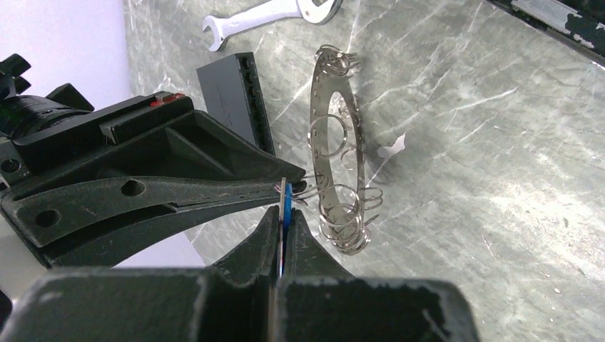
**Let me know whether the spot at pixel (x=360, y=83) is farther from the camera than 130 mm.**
yes

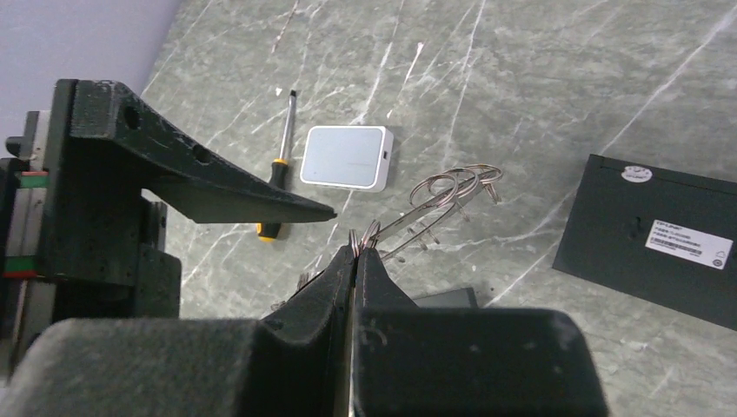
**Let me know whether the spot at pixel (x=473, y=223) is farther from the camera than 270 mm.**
yes

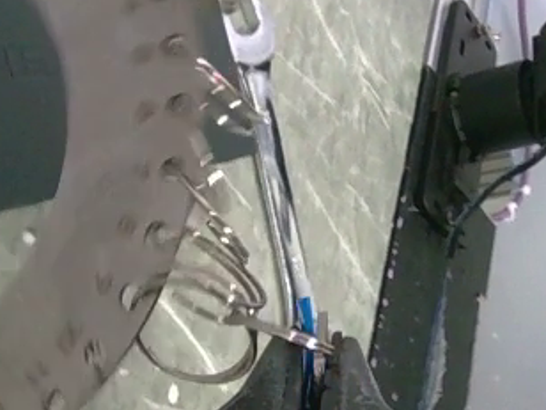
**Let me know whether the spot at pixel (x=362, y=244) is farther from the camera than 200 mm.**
yes

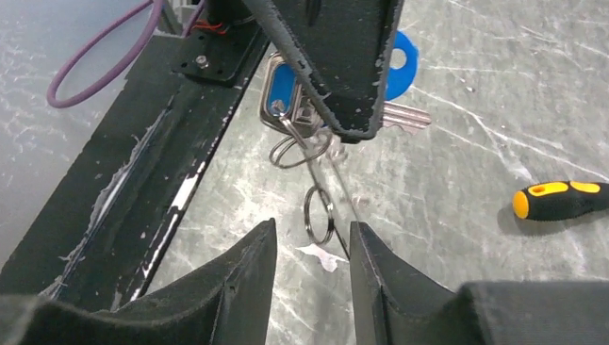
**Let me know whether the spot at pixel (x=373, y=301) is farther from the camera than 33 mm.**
yes

